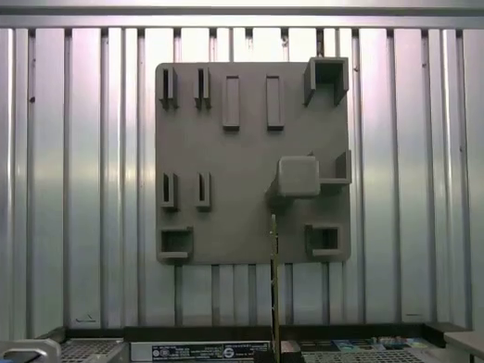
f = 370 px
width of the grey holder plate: 20.1 centimeters.
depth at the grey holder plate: 39.4 centimeters.
